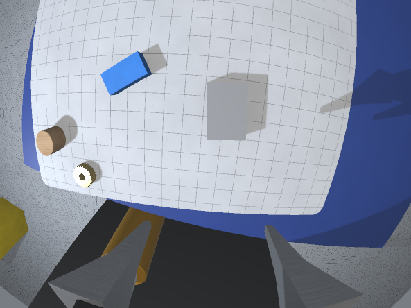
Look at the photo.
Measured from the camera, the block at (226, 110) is 0.201 metres away.
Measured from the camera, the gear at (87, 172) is 0.237 metres away.
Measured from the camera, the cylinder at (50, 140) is 0.207 metres away.
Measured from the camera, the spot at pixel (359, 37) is 0.182 metres away.
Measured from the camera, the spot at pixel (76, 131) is 0.232 metres away.
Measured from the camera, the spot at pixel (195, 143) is 0.235 metres away.
